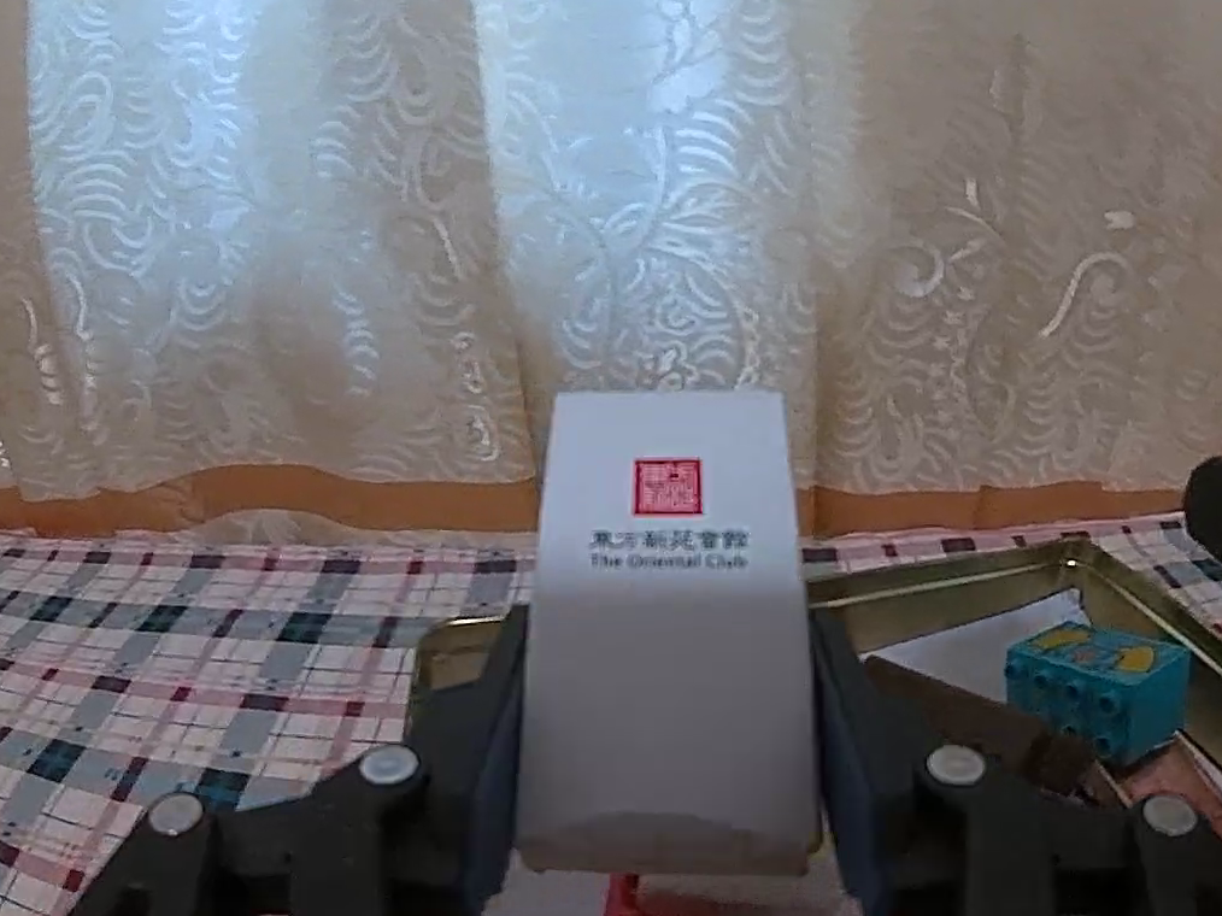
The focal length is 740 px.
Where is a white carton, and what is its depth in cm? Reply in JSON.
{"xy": [669, 674], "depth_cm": 9.8}
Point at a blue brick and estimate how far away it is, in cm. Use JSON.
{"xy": [1104, 685], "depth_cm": 20.6}
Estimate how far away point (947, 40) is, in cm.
30.2
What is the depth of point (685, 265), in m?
0.34
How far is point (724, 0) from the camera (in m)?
0.28
